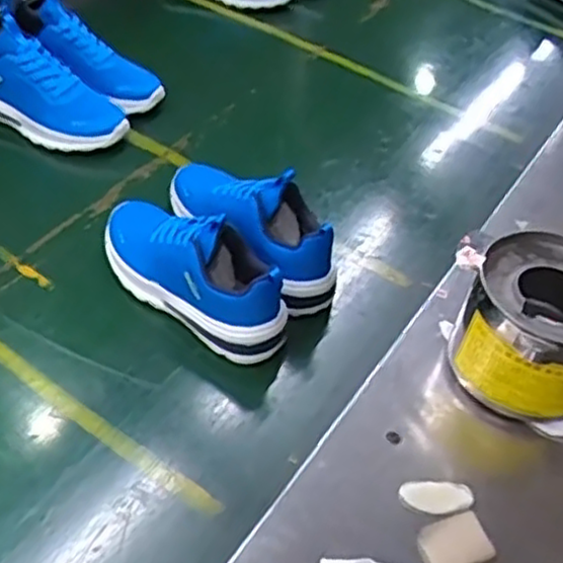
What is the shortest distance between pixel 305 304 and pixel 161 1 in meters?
0.719

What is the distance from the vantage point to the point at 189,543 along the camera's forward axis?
0.594 metres

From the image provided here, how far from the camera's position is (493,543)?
59.0 cm

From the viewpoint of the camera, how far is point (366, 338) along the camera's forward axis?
0.760 m

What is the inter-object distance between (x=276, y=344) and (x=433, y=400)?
15.9cm

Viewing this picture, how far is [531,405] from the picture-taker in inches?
25.43

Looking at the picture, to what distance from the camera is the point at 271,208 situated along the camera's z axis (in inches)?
28.61

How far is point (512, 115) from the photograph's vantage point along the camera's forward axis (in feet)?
3.481

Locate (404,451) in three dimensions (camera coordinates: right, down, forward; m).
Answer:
(0.107, 0.147, 0.643)

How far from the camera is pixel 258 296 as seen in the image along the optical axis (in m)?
0.674

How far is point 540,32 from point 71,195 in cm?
88.1

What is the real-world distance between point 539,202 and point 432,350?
0.302 m

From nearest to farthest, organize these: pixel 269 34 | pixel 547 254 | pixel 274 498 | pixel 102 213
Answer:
1. pixel 274 498
2. pixel 547 254
3. pixel 102 213
4. pixel 269 34

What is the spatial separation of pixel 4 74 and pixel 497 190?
0.630m

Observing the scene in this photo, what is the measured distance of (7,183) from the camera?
2.843 feet

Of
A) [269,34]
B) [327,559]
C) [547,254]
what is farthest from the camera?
[269,34]

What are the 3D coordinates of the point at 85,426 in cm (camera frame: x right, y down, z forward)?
(-17.6, 13.0, 65.2)

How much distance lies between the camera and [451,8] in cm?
128.0

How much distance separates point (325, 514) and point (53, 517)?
0.729 ft

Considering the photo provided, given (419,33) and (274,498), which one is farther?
(419,33)

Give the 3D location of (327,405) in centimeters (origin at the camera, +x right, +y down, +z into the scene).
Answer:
(4.4, 11.8, 70.2)

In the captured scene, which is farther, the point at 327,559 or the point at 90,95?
the point at 90,95

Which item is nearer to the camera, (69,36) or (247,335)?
(247,335)
